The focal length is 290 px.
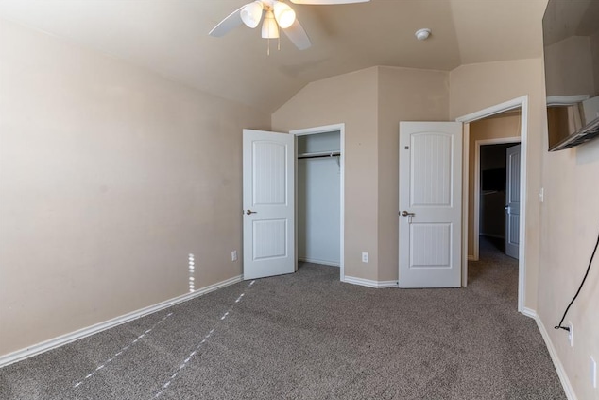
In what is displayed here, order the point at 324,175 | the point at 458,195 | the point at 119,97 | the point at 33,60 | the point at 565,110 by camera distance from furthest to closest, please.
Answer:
1. the point at 324,175
2. the point at 458,195
3. the point at 119,97
4. the point at 33,60
5. the point at 565,110

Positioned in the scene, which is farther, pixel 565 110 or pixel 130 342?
pixel 130 342

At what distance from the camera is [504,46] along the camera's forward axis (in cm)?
252

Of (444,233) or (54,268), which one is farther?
(444,233)

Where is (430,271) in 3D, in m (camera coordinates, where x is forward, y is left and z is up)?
(3.29, -1.51, -0.83)

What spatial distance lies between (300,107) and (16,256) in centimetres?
320

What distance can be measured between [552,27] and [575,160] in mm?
738

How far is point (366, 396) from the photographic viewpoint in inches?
62.3

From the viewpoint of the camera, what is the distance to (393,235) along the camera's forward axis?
3.39 metres

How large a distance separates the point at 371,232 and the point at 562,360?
1.92 m

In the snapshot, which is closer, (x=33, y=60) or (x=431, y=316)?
(x=33, y=60)

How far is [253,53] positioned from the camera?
2.87 meters

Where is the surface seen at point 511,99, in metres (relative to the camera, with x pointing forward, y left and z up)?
(2.69, -1.99, 0.94)

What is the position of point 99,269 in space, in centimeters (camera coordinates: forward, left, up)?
(237, 166, -58)

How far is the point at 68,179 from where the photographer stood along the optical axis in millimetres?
2184

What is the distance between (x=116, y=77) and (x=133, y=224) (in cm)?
129

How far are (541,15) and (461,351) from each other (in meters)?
2.45

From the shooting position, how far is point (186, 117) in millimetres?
3028

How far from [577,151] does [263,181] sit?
116 inches

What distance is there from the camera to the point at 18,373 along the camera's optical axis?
182 centimetres

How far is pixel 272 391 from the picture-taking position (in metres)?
1.63

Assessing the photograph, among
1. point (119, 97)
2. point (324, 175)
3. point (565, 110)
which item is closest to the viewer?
point (565, 110)

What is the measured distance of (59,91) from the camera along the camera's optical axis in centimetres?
213
